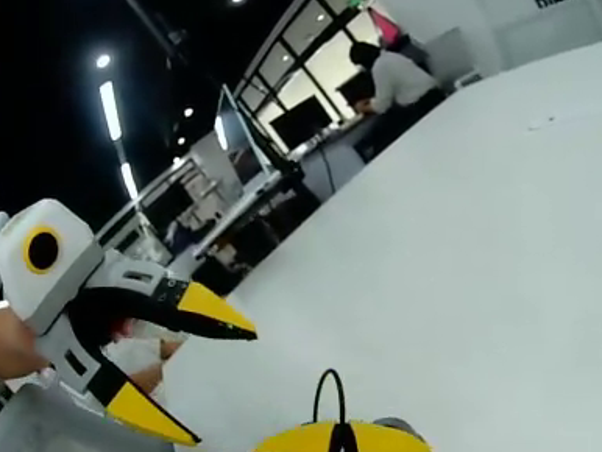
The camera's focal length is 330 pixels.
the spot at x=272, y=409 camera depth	238 mm.
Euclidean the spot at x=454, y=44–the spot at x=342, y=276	2214 mm.
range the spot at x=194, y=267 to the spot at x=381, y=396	3549 mm.
